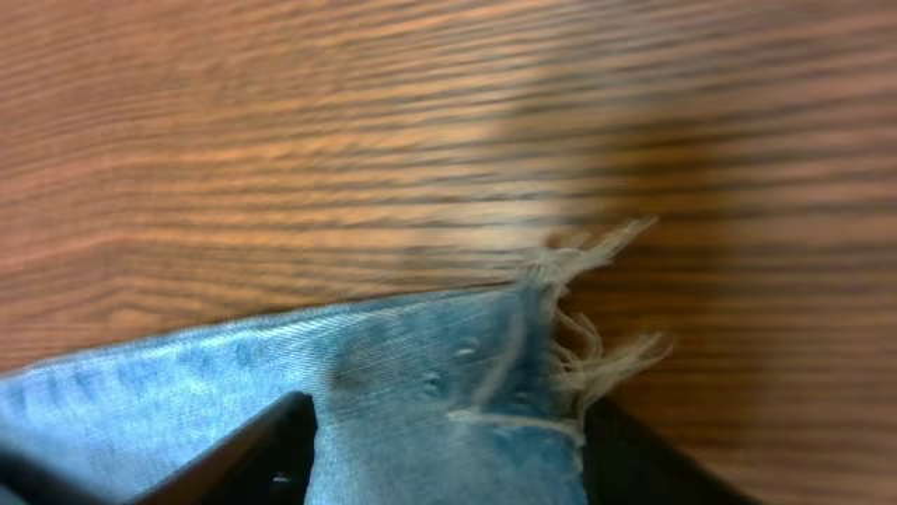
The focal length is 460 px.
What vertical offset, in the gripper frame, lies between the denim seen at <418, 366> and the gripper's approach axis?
up: 0.2 cm

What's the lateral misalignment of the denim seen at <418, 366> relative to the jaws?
left: 0.6 cm

